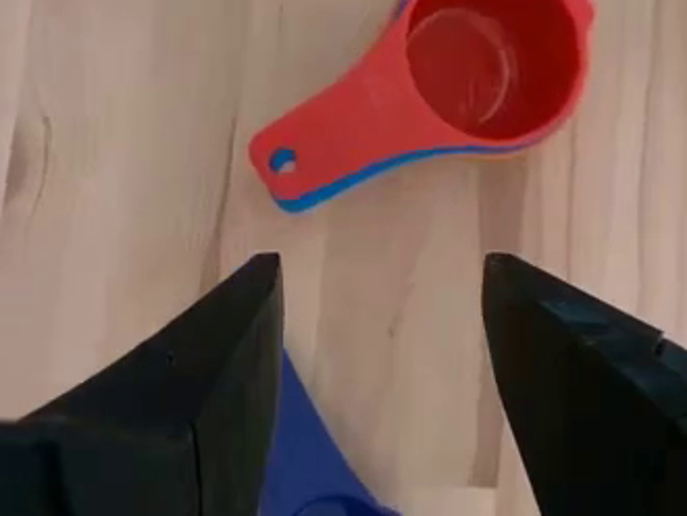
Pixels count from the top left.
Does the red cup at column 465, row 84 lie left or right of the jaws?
Looks like right.
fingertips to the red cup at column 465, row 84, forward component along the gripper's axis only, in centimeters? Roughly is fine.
21 centimeters or so.
